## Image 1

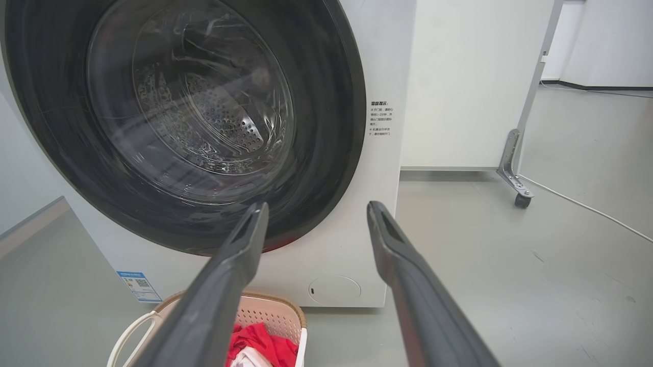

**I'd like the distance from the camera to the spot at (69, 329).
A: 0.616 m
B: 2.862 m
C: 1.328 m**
A

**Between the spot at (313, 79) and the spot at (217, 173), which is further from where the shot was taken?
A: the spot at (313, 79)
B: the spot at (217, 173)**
B

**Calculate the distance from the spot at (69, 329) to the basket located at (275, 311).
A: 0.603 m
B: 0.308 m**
A

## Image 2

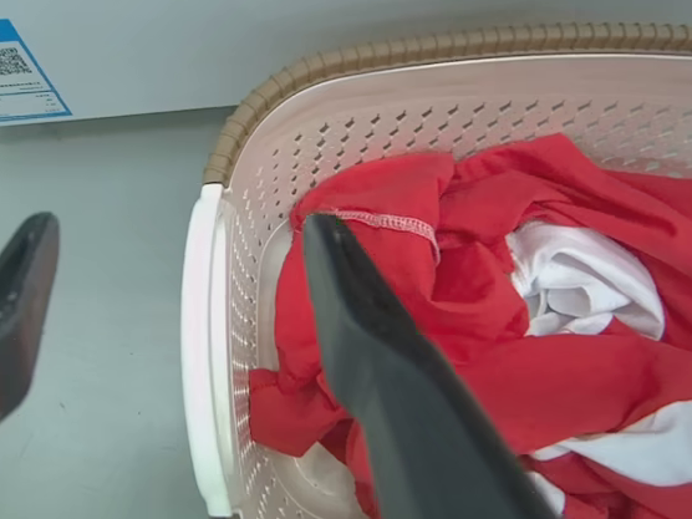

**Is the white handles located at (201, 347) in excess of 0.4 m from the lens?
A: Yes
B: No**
B

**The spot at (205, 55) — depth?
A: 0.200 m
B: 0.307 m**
B

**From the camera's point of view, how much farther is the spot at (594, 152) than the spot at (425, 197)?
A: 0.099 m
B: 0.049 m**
B

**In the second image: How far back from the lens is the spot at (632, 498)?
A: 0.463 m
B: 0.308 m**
B

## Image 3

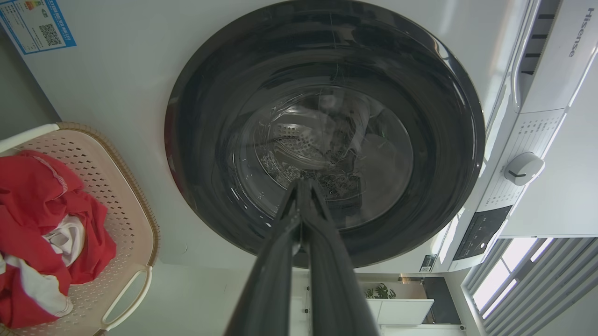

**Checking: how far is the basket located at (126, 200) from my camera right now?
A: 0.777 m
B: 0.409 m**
B

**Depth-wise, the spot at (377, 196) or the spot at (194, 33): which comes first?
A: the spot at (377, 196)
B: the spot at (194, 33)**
B

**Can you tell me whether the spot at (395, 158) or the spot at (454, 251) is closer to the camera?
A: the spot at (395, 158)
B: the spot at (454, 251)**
A

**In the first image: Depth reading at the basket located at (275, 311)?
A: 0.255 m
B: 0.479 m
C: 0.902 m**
B

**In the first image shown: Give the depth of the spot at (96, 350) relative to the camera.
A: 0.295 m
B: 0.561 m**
B

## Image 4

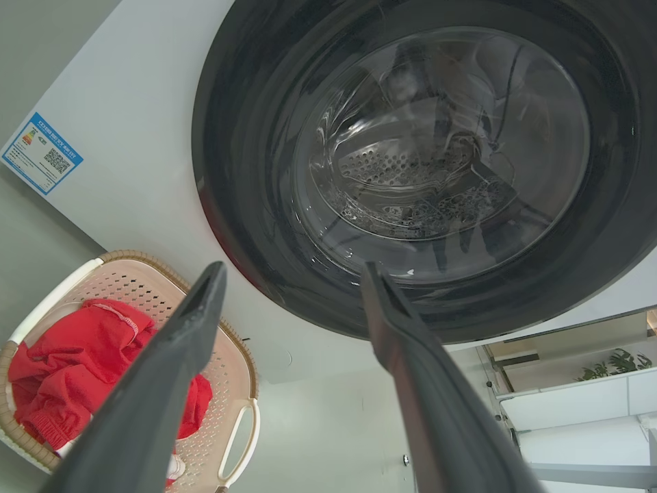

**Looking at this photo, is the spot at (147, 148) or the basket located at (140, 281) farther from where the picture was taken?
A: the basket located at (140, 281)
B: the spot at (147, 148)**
A

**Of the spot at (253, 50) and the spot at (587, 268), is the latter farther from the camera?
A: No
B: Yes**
B

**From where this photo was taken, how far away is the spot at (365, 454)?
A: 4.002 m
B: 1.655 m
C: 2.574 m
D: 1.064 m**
D

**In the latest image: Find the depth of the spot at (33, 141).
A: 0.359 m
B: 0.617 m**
A

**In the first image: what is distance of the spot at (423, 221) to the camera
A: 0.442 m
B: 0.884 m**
B

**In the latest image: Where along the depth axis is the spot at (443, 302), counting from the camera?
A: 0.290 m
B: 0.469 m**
B

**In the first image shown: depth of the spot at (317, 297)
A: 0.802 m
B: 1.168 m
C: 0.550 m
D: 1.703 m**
C

